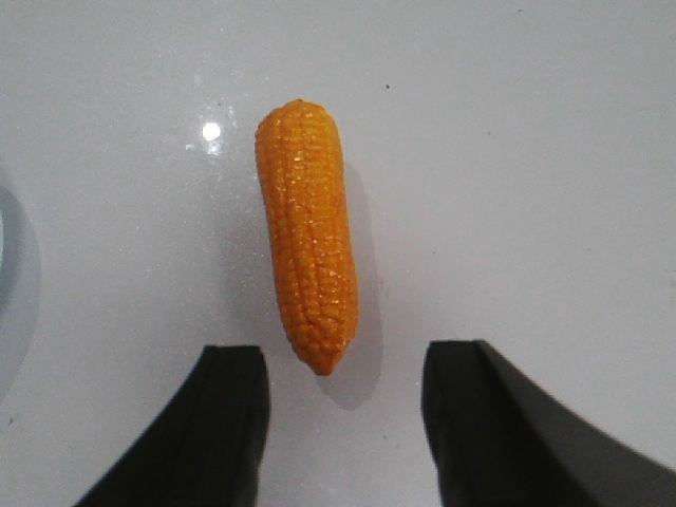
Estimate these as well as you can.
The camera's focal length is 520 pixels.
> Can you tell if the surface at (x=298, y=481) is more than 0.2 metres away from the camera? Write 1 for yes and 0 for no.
1
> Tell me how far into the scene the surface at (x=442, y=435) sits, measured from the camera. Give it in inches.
Looks like 3.8 inches.
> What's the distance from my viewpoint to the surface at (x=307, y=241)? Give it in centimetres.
Close to 23.6 centimetres.
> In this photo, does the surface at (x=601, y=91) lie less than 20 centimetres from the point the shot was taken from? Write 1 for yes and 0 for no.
0
